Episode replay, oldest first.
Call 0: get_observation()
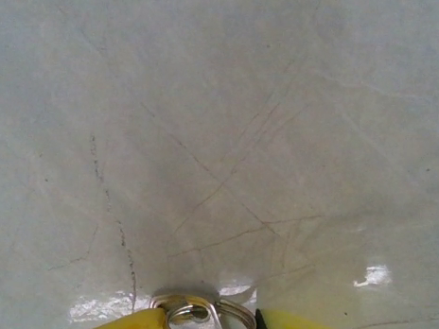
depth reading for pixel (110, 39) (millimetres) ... 80
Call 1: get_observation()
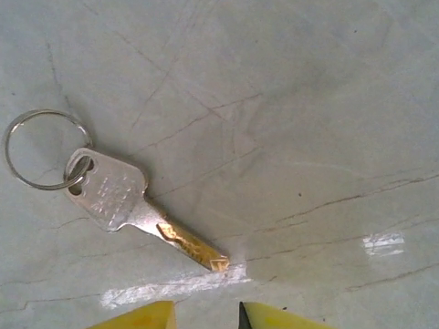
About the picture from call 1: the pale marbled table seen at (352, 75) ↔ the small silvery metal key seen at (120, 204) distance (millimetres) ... 69
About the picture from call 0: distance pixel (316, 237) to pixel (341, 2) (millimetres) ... 50
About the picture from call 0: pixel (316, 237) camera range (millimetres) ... 87
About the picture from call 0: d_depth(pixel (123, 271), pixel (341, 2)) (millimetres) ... 23
